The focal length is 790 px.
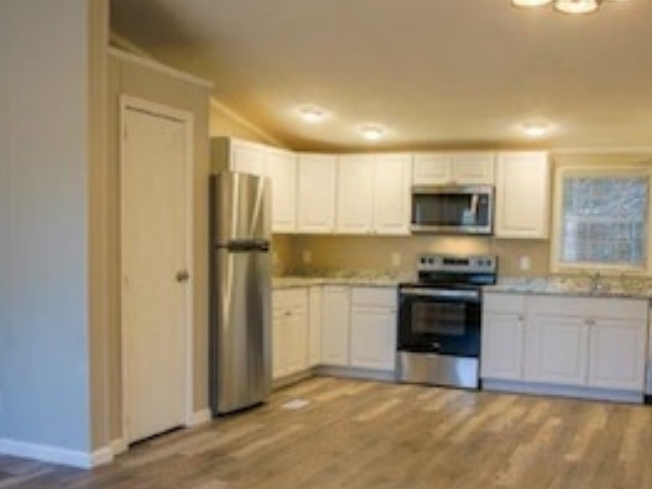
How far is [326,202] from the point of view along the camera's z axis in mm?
7589

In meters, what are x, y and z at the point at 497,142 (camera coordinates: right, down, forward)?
(1.55, -0.90, 7.22)

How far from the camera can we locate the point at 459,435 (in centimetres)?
506

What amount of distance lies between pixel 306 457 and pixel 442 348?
2594 millimetres

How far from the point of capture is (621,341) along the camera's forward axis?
245 inches

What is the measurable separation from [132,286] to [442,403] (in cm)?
271

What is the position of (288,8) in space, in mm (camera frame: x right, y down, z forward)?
(-224, -1413, 4958)

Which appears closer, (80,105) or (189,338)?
(80,105)

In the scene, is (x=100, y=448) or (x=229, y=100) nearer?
(x=100, y=448)

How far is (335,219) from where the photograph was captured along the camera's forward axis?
7.57m

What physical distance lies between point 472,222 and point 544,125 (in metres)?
1.04

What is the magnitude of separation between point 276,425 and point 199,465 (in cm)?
105

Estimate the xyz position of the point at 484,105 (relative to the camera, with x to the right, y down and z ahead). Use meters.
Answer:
(1.23, -1.05, 6.20)

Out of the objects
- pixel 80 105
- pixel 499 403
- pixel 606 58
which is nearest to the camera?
pixel 80 105

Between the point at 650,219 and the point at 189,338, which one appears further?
the point at 650,219

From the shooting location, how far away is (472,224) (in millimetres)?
7064

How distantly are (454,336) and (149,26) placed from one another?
11.3 feet

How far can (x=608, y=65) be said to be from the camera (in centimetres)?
523

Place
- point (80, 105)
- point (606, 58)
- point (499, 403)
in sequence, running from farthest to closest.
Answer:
point (499, 403), point (606, 58), point (80, 105)

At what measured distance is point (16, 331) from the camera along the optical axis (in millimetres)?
4420

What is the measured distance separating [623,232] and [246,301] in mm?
3518

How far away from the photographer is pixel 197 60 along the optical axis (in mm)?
5933

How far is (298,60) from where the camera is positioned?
18.7ft
